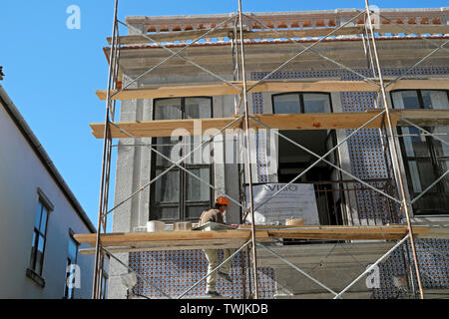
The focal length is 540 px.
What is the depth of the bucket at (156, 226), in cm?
867.2
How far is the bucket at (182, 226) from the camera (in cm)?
846.9
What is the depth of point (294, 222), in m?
8.773
